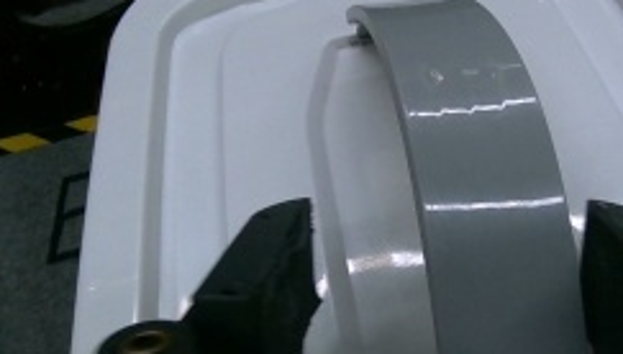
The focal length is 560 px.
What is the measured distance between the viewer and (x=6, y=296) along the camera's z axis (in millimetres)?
1145

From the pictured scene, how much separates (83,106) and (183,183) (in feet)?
4.034

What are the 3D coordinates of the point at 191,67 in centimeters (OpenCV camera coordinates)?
(-6.0, -5.6, 30.6)

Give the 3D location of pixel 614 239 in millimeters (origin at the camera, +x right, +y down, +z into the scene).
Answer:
(51, 10, 87)

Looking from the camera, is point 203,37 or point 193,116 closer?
point 193,116

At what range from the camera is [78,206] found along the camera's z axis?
123.0cm

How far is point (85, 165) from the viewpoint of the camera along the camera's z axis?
1.297 meters

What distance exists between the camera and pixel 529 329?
0.305 feet

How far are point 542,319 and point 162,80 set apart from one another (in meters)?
0.246

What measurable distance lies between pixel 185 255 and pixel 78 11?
5.155 ft

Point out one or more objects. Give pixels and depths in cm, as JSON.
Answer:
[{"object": "handle", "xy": [488, 165], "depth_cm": 10.6}]

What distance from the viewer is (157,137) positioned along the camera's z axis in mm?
277

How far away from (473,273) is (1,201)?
4.534ft

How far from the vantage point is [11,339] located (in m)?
1.084

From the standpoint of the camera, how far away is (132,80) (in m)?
0.297

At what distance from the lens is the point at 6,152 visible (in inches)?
54.41
